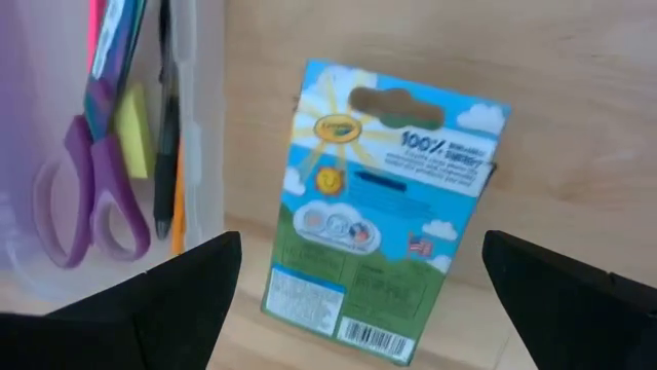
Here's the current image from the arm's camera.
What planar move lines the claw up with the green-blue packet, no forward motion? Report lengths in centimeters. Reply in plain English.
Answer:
The move is 1.0 centimeters to the right and 0.1 centimeters up.
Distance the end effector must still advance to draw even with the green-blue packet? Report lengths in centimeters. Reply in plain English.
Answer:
Approximately 1.4 centimeters.
